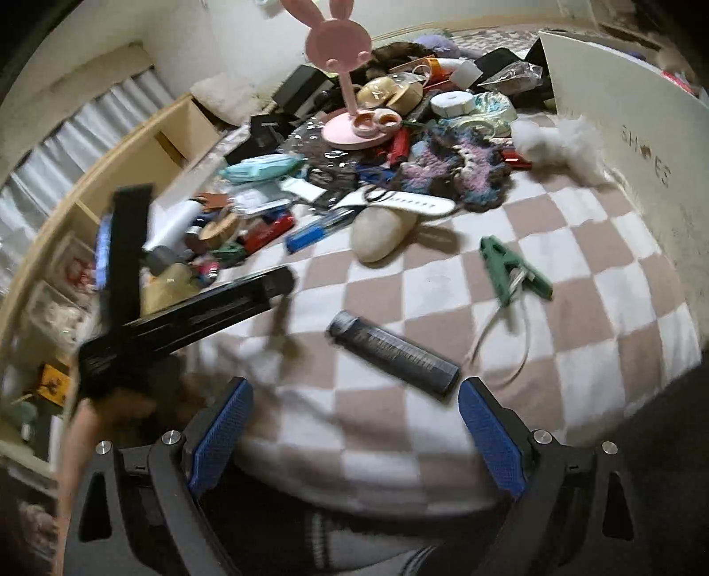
[request] Depth reading at pixel 326,368? [centimeters] Format: JSON
[reply] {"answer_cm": 15.0}
[request] camera to pixel 291,225 distance pls
[centimeters] Format: JSON
[reply] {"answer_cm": 27.3}
[request] Pixel 528,265 and pixel 317,330: which one is nearer to the camera? Format: JSON
[reply] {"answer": "pixel 528,265"}
[request] From the camera, how far is pixel 469,147? [centimeters] Format: JSON
[reply] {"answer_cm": 18.8}
[request] How far apart, point to point, are pixel 528,265 and pixel 291,225? [centimeters] Format: JSON
[reply] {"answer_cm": 22.7}
[request] which of pixel 338,391 and pixel 245,401 does the camera see from farther away
Format: JSON
[reply] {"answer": "pixel 338,391"}
